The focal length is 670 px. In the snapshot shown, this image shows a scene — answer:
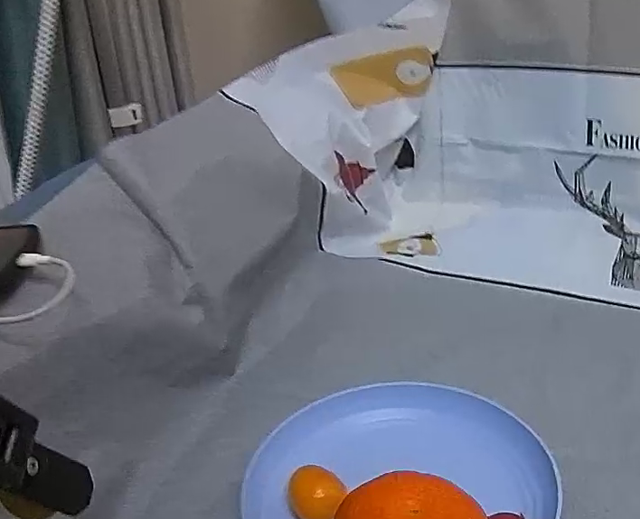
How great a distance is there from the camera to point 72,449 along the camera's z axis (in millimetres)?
390

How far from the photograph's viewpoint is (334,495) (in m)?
0.373

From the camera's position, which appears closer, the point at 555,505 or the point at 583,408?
the point at 555,505

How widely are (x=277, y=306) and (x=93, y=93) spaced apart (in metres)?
0.542

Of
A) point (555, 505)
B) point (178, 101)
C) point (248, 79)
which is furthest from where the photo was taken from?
point (178, 101)

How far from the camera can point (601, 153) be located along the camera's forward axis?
643mm

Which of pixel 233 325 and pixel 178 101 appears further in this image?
pixel 178 101

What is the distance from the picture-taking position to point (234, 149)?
55.8 centimetres

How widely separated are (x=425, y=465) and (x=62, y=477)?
0.288m

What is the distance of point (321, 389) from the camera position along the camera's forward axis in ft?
1.645

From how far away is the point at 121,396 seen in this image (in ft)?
1.417

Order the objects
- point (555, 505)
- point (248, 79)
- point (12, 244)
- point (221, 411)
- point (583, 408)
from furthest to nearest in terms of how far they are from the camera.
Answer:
1. point (248, 79)
2. point (221, 411)
3. point (583, 408)
4. point (12, 244)
5. point (555, 505)

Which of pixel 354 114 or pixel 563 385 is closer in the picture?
pixel 563 385

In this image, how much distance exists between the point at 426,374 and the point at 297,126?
0.869ft

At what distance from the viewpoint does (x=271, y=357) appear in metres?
0.544

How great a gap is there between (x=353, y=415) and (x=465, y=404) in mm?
76

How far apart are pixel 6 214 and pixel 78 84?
1.651 ft

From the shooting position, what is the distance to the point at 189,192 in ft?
1.645

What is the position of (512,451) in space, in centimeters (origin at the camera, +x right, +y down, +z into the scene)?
(12.0, 11.9, 39.7)

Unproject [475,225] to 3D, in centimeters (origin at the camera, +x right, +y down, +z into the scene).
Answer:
(16.0, -3.8, 69.3)

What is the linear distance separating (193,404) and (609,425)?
0.301 meters

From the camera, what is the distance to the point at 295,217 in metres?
0.593

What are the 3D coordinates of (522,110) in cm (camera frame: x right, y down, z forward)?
(20.4, -16.0, 67.0)
